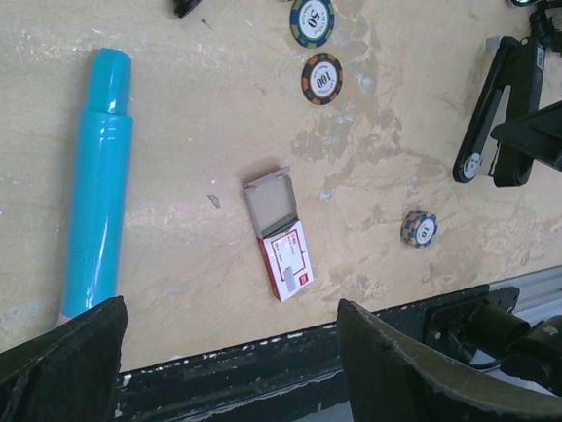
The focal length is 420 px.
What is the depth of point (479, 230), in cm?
53.2
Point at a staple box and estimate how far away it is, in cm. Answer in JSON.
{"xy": [282, 244], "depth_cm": 36.2}
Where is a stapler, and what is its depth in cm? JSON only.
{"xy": [525, 92], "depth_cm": 40.5}
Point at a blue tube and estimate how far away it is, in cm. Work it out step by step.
Location: (98, 224)
Endpoints: (72, 184), (126, 189)
Span in pixels = √((126 − 72)² + (189 − 184)²) = 54 px
Actual span ≈ 3.1 cm
Distance = focal length × actual span ÷ span in pixels = 420 × 3.1 ÷ 54 = 24.1 cm
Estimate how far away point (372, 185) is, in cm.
40.8
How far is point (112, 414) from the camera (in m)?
0.342
